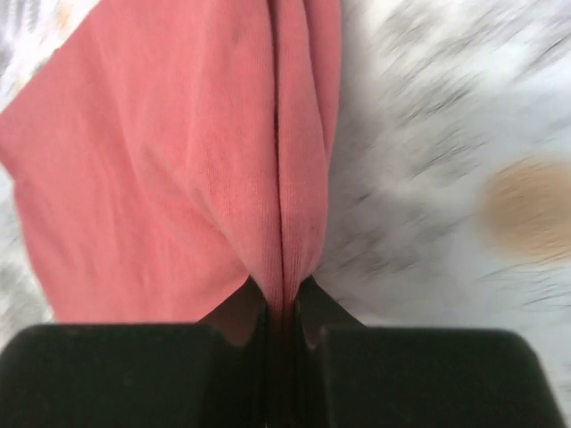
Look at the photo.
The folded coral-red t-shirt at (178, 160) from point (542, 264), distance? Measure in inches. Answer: 6.4 inches
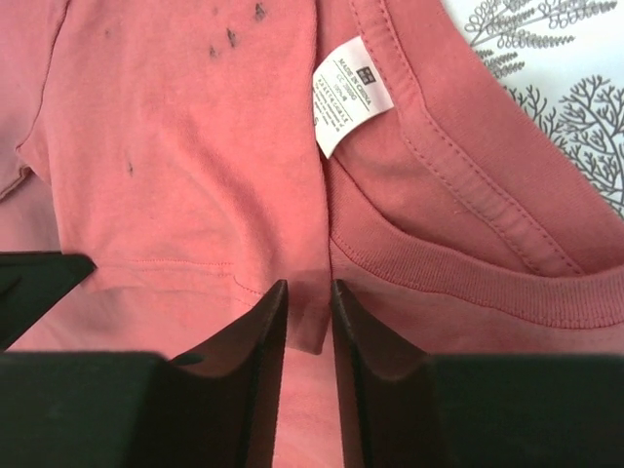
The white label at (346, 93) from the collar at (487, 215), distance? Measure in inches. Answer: 2.3 inches
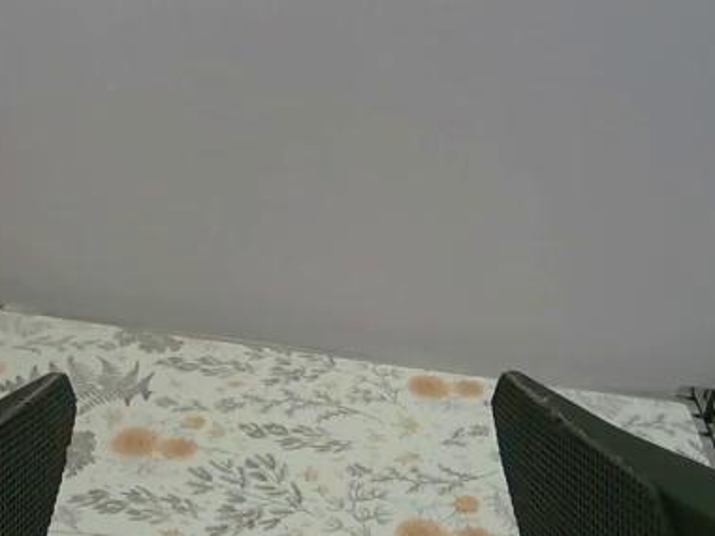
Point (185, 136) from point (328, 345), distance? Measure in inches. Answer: 10.7 inches
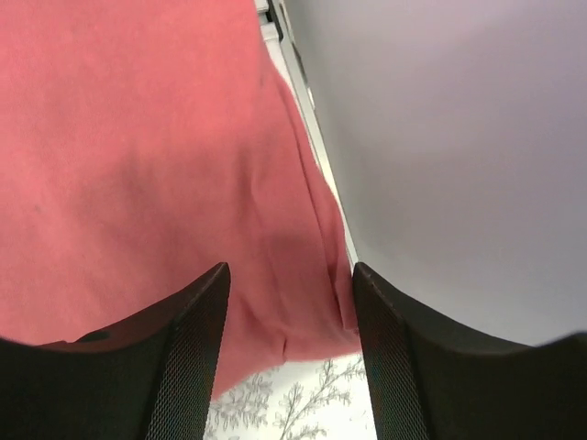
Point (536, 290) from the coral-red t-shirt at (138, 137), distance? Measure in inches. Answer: 7.1 inches
